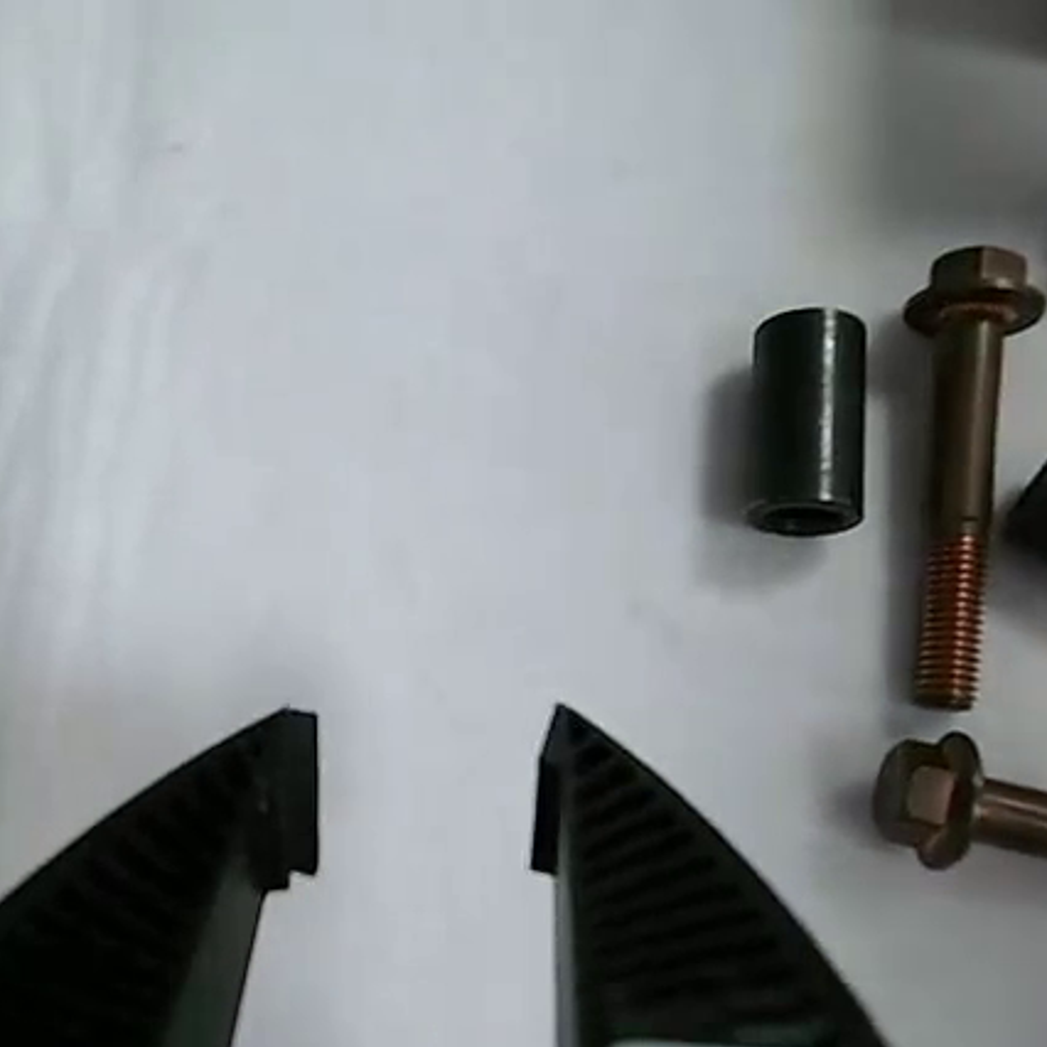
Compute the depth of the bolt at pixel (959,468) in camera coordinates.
0.18 m
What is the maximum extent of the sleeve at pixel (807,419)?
0.04 m
